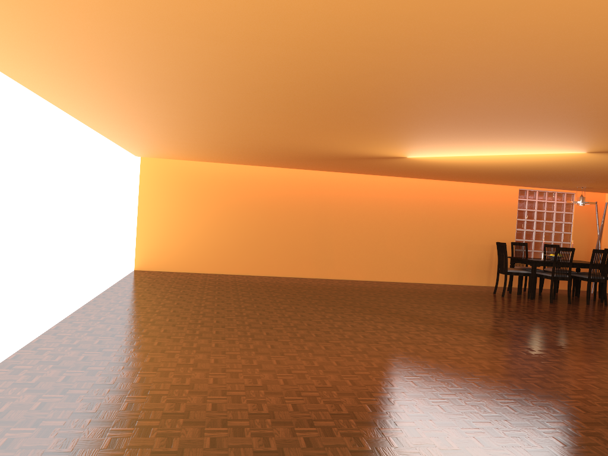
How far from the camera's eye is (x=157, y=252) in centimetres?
819

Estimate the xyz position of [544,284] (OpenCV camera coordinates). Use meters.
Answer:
(4.21, 0.98, 9.23)

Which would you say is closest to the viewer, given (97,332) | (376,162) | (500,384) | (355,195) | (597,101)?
(597,101)

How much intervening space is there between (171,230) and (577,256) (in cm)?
701

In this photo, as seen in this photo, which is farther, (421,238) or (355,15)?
(421,238)

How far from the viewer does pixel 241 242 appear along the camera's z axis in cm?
838

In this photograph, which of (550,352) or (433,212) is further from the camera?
(433,212)

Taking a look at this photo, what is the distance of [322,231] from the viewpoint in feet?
28.2

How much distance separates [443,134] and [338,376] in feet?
6.62

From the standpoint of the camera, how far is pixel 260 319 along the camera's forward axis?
5.03 meters

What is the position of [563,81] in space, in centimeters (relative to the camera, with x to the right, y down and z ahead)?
(121, -68, 244)

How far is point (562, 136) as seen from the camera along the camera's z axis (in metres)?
3.87

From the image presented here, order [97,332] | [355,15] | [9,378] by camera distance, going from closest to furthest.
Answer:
[355,15], [9,378], [97,332]

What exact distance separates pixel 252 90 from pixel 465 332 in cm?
324

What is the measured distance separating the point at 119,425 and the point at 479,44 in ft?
7.39

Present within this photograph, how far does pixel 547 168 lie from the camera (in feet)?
19.5

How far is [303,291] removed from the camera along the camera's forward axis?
7.00 meters

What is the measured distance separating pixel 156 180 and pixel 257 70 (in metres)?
5.92

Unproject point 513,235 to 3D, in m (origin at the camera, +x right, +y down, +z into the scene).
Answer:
(3.62, 0.13, 9.10)

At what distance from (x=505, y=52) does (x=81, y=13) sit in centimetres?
164

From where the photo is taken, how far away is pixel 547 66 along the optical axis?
2232 millimetres

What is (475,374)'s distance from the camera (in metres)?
3.63

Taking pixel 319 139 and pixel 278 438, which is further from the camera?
pixel 319 139
